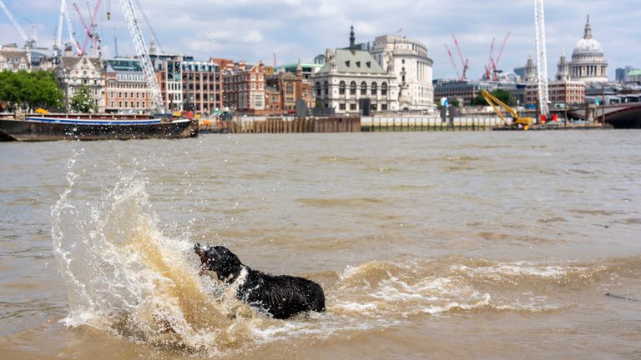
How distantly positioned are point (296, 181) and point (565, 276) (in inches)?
497

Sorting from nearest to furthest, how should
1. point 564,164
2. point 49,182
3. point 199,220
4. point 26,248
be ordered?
point 26,248
point 199,220
point 49,182
point 564,164

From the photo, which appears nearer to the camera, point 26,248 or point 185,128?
point 26,248

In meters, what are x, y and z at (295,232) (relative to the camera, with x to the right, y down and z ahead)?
(-0.41, 0.85, 11.38)

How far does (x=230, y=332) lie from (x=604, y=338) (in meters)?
3.11

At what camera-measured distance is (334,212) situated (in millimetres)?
13680

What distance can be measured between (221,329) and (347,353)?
1.18 metres

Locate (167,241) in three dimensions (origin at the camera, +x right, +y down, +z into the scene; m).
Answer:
(-1.50, 0.60, 6.88)

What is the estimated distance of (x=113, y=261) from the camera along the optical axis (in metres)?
7.73

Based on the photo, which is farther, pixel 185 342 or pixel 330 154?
pixel 330 154

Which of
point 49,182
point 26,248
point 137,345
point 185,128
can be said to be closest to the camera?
point 137,345

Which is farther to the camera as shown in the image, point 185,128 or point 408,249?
point 185,128

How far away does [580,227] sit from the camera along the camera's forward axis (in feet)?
38.2

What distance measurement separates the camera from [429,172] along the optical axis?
942 inches

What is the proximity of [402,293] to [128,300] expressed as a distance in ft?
9.34

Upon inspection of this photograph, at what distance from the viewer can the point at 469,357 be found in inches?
213

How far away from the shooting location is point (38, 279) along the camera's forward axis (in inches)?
315

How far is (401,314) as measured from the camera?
671 centimetres

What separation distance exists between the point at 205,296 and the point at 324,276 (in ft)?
7.38

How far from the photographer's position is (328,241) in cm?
1063

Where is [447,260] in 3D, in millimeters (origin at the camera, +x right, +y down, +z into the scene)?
(1662, 1051, 9148)

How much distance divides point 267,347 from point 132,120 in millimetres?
62493

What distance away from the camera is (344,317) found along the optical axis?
21.6 ft
